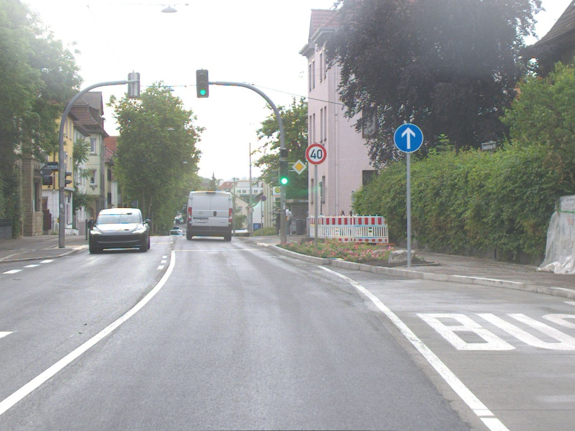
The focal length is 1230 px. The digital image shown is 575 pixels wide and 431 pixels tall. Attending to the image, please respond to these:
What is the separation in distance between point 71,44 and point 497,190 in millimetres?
34136

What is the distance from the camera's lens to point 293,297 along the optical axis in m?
19.2

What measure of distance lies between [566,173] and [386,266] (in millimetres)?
4243

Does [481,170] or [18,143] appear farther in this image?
[18,143]

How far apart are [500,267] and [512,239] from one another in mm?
1618

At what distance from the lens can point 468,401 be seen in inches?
367

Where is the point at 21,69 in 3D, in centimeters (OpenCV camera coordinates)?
(-948, -519, 4394)

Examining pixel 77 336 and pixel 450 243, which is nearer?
pixel 77 336

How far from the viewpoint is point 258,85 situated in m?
45.3

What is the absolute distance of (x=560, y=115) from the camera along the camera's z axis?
2389 cm

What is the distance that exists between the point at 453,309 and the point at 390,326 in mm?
2523

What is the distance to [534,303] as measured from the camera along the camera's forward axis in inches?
714

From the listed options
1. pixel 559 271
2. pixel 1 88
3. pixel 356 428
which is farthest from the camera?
pixel 1 88

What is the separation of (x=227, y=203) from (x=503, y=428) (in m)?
47.0

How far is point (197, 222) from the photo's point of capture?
5516 cm

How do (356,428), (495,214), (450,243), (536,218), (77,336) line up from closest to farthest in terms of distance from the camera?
1. (356,428)
2. (77,336)
3. (536,218)
4. (495,214)
5. (450,243)

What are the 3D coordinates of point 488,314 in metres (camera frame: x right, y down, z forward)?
(2.65, 1.30, 16.28)

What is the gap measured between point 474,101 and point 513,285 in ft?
71.5

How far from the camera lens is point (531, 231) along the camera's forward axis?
2698 cm

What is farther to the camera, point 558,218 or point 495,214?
point 495,214

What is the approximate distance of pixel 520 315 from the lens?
53.2 ft

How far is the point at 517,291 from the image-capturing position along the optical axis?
66.9 ft

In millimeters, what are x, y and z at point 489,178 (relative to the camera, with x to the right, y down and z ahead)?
(4660, -852, 28373)
